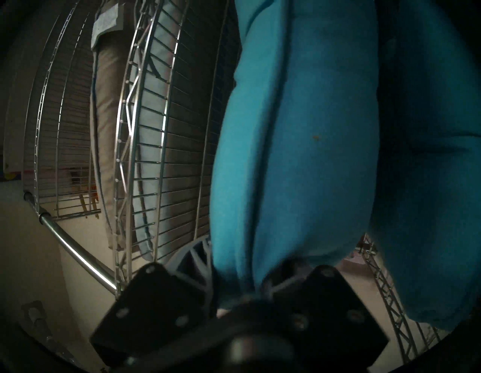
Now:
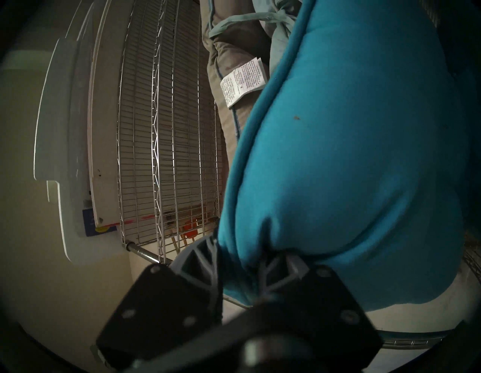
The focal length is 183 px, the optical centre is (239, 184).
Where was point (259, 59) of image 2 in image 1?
[122, 5]
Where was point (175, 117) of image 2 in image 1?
hidden
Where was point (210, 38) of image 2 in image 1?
out of view
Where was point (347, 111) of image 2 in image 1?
moved
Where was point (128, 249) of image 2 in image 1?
[24, 199]
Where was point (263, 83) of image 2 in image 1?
[114, 24]
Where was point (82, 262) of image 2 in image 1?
out of view
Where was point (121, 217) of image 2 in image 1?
[23, 165]
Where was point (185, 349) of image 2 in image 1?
on the gripper
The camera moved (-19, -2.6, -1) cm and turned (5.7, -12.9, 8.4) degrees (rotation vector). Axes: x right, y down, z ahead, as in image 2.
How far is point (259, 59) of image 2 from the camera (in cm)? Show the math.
Match in image 1: (122, 5)
Lens distortion: too large to triangulate
Depth ~ 26.9 cm
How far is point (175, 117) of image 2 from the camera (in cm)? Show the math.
Match in image 1: hidden, so can't triangulate
Depth ~ 71.9 cm
